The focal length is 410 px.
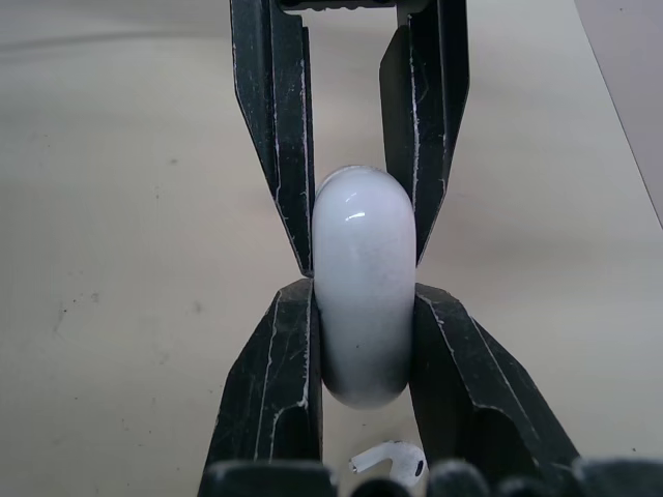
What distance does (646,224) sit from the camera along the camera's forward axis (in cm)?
23.5

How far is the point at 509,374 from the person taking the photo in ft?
0.211

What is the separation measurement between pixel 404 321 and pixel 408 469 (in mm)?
114

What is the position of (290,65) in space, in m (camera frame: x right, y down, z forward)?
(-0.009, -0.041, 0.089)

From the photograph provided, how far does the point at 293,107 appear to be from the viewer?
9.0 cm

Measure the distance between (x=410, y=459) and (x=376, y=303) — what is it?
0.387 ft

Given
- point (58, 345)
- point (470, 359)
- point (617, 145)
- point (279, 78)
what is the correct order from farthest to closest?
point (617, 145) → point (58, 345) → point (279, 78) → point (470, 359)

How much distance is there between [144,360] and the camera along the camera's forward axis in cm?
16.2

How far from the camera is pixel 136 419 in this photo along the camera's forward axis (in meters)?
0.153

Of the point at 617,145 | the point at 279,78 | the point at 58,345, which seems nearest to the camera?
the point at 279,78

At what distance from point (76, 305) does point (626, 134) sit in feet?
1.056

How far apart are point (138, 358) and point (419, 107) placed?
0.142m

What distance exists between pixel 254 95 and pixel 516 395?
0.250 ft

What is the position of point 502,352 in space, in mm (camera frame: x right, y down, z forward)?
(28, 17, 68)

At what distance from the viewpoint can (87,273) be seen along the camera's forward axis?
17.0 centimetres

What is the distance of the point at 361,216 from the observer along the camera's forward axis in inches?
2.93

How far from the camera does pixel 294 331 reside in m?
0.070

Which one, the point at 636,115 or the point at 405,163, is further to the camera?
the point at 636,115

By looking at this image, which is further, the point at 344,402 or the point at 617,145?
the point at 617,145

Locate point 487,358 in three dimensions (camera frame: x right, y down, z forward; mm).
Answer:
(25, 18, 66)

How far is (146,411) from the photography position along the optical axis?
6.08 inches

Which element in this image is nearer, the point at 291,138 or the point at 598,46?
the point at 291,138
